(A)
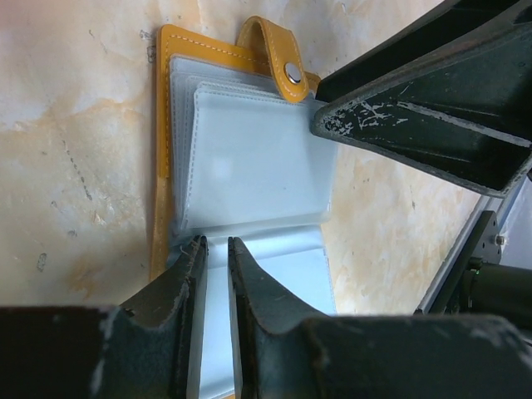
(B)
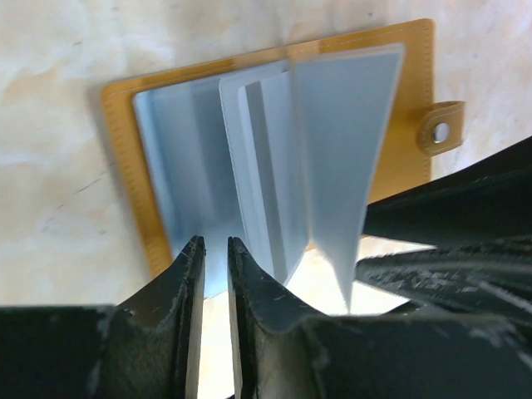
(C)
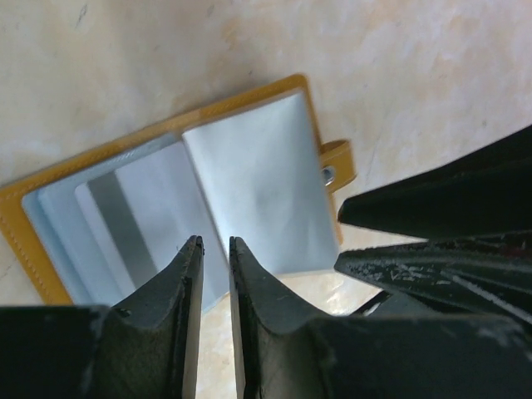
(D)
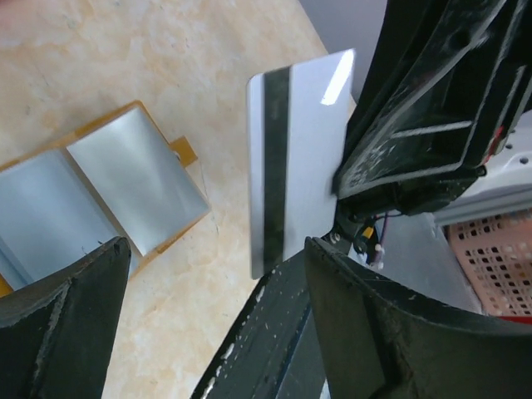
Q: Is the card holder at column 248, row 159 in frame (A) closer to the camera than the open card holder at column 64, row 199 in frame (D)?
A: Yes.
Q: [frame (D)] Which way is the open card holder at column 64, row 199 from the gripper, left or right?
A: left
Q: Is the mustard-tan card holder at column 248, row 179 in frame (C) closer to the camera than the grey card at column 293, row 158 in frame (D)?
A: No.
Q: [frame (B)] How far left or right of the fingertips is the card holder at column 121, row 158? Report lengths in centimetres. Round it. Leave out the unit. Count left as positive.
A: 4
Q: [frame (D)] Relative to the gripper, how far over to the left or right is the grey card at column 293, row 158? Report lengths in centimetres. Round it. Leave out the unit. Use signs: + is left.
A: -3
